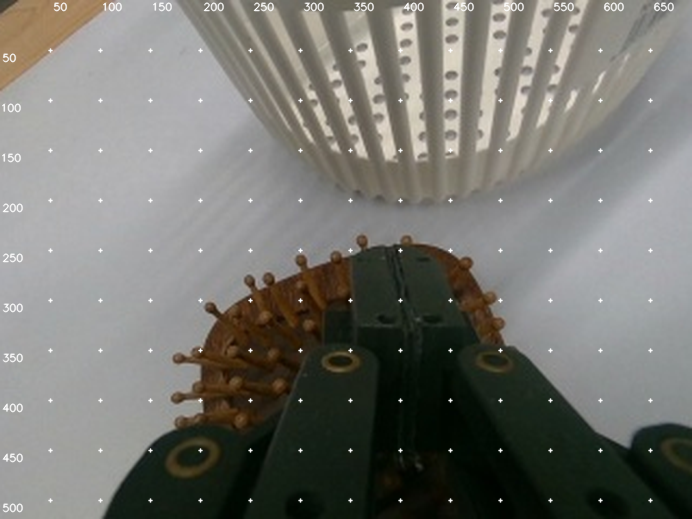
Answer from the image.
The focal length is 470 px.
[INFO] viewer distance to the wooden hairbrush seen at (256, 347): 0.121 m
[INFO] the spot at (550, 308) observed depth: 0.134 m
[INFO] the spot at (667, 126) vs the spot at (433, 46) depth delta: 0.060 m
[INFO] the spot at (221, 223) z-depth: 0.167 m
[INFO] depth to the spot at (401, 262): 0.104 m
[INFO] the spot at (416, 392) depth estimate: 0.081 m
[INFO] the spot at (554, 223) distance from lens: 0.143 m
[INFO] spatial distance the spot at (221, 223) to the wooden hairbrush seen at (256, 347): 0.062 m
